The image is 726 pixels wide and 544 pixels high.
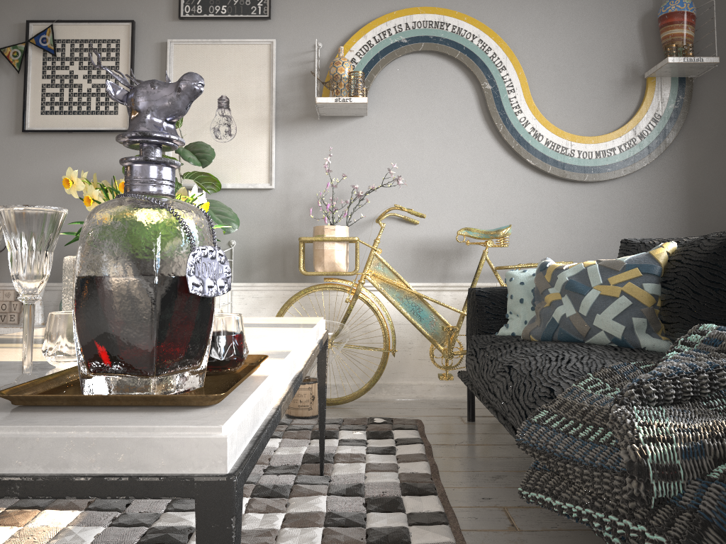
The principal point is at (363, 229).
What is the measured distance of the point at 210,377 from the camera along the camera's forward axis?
84 centimetres

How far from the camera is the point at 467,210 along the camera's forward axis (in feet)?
10.9

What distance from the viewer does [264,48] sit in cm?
335

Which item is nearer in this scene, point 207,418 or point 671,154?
point 207,418

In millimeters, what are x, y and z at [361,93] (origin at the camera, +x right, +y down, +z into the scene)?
(-5, -674, 3121)

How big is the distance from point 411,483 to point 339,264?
134 centimetres

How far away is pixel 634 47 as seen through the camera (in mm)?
3371

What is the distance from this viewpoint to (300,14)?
11.1 feet

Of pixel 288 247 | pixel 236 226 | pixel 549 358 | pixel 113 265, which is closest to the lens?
pixel 113 265

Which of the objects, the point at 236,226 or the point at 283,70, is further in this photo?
the point at 283,70

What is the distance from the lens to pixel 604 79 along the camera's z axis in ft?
11.0

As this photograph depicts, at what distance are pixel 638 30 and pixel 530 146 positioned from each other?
0.88 meters

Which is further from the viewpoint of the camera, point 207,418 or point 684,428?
point 684,428

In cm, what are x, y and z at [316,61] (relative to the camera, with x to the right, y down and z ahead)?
(-25, -90, 337)

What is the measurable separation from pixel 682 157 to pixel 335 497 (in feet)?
8.62

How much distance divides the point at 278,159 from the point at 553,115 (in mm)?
1485

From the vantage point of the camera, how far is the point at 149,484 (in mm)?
569

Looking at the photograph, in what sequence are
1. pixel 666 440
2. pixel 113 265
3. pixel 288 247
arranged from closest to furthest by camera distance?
pixel 113 265
pixel 666 440
pixel 288 247

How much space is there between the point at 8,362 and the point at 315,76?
2350mm

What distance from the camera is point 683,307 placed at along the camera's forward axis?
1.91 metres

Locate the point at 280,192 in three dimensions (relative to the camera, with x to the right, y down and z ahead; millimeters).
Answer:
(-437, -195, 3321)

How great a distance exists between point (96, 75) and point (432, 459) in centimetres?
260

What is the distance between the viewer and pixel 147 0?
3.40 m
